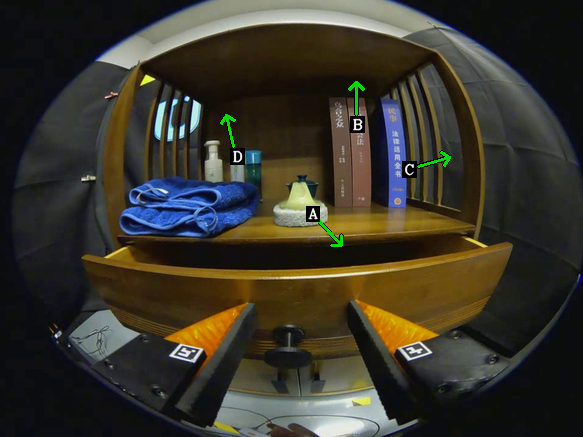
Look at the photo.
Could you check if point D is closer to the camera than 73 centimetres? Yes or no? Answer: yes
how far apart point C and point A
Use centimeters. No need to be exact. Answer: 82 centimetres
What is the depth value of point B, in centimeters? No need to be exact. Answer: 37 centimetres
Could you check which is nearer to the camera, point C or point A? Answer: point A
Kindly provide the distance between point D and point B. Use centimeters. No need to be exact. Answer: 38 centimetres
